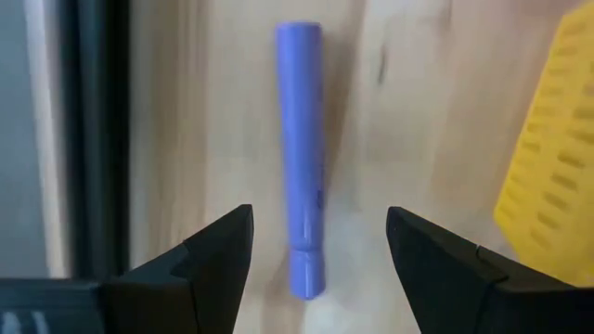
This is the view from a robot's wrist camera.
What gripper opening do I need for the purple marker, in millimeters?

Just about 16 mm.

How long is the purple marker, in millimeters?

114 mm.

